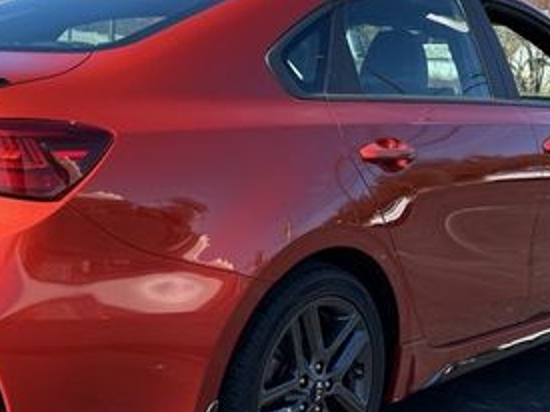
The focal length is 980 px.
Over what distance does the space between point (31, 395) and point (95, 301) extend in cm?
26

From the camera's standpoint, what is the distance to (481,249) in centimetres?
347

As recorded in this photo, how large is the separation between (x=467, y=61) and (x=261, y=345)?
1579 millimetres

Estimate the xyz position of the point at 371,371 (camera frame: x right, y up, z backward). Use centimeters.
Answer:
(30, -52, -311)

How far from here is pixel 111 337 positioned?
7.48 ft

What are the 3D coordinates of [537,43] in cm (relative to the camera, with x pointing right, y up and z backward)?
(110, 69, -434)

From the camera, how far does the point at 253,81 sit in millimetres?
2715

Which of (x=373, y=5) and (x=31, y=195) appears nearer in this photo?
(x=31, y=195)

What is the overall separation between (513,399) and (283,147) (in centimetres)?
193

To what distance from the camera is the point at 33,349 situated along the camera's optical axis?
7.10 ft

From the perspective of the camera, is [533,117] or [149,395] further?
[533,117]

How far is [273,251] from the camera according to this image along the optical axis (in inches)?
101

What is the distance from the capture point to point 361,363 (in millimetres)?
3083

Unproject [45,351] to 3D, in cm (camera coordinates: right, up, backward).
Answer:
(-52, -33, -218)

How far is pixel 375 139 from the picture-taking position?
2985 mm

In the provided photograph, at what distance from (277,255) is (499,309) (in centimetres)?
136

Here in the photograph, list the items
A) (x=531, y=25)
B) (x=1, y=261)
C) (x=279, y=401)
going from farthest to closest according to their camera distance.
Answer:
(x=531, y=25) → (x=279, y=401) → (x=1, y=261)

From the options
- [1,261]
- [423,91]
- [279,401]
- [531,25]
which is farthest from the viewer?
[531,25]

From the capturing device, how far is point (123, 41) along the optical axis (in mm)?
2625

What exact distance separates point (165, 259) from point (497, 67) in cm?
194

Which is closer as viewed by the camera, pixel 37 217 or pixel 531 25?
pixel 37 217

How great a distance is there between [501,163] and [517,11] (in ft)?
2.85

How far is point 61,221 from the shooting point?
217cm
